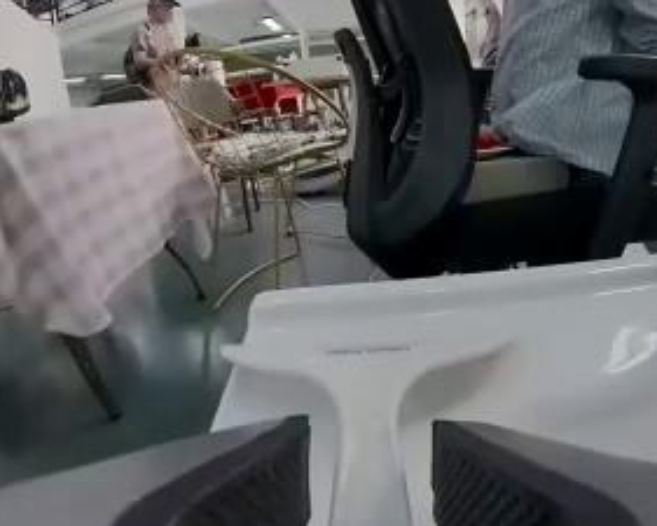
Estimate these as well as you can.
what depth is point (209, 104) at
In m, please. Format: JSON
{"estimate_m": 1.747}
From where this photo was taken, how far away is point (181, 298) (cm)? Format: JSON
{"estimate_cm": 129.6}
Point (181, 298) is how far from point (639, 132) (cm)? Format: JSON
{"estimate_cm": 137.7}
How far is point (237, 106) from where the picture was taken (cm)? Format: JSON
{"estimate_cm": 172.0}
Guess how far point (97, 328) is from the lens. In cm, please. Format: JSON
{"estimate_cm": 65.4}
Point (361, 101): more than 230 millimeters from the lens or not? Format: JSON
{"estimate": true}
